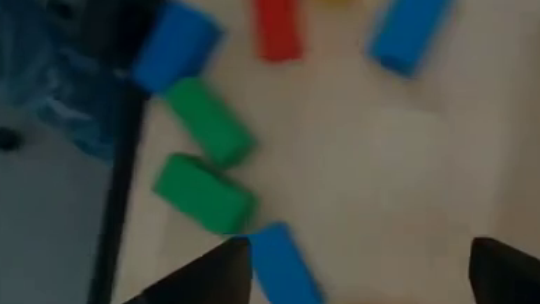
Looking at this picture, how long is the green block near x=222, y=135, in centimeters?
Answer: 6.5
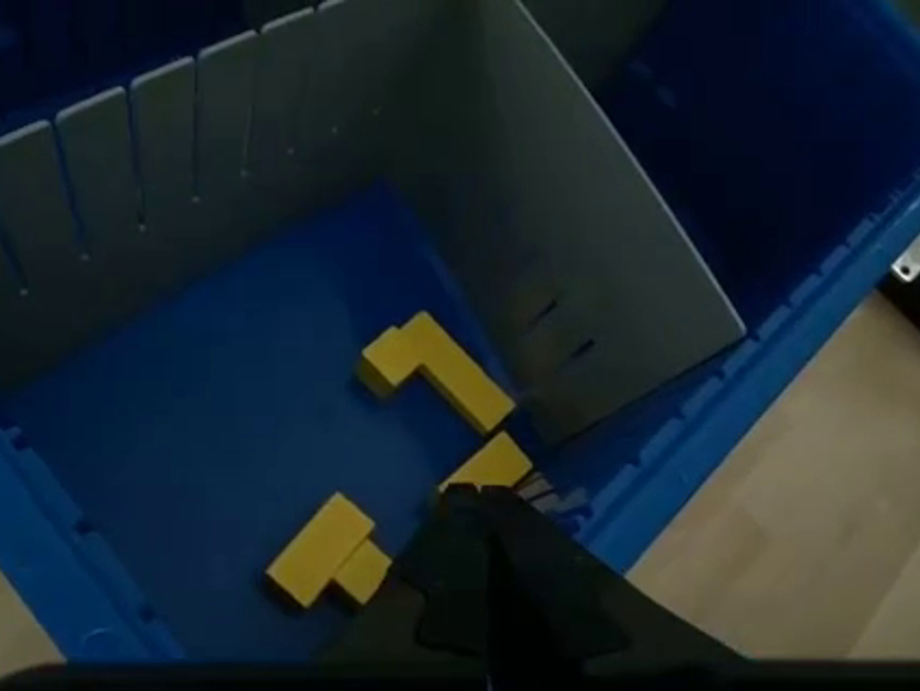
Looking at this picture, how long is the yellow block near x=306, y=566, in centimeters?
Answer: 5.7
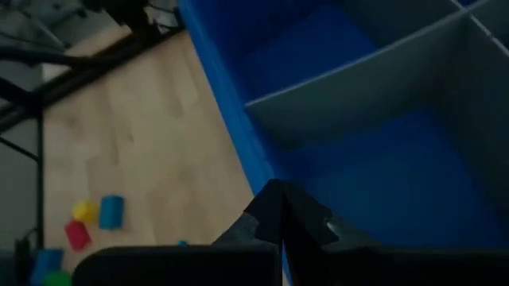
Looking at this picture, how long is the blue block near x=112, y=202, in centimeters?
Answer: 6.2
